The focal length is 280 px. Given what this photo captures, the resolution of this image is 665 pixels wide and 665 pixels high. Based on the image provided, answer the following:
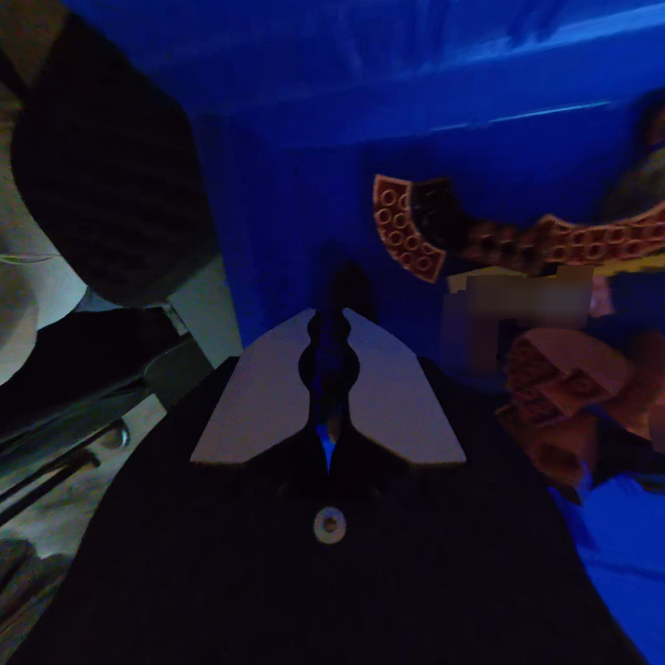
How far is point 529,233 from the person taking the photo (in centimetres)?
11.5

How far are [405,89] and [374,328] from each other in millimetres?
77

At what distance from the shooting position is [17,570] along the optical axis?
0.799 ft

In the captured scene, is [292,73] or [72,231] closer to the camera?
[292,73]

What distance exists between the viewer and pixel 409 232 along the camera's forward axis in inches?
5.07

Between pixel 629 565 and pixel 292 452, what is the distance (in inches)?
6.84

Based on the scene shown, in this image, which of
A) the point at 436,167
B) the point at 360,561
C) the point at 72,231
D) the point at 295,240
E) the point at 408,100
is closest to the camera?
the point at 360,561

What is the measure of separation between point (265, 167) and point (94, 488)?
7.516ft

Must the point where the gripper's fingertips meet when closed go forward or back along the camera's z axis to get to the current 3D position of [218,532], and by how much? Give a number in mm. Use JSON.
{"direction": "back", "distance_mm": 95}

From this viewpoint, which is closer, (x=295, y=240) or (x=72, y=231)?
(x=295, y=240)

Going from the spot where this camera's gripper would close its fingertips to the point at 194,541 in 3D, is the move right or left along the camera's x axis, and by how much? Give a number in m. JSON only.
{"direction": "left", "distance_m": 0.022}

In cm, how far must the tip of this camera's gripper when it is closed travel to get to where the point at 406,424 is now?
8.2

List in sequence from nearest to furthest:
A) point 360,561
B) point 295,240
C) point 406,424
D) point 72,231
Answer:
point 360,561
point 406,424
point 295,240
point 72,231

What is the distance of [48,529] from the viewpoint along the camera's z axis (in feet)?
6.591

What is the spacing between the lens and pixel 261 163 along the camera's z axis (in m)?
0.115

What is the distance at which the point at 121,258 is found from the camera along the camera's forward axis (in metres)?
0.178

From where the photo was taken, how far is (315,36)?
6.2cm

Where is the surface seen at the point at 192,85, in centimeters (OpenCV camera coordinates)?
(-3.9, -6.8, 7.7)

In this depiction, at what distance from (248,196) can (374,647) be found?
0.407ft

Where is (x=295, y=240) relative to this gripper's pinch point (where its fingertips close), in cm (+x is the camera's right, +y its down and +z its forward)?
(-1.8, -3.8, 0.3)

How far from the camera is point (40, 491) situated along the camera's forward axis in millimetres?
1486

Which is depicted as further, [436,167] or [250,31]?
[436,167]

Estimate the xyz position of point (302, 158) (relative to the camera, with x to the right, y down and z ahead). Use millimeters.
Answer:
(-15, -84, 135)

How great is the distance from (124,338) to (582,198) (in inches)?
19.62

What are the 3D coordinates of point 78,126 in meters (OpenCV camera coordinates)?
(-0.140, -0.114, 0.154)

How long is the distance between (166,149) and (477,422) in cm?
18.8

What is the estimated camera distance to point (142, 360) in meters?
0.410
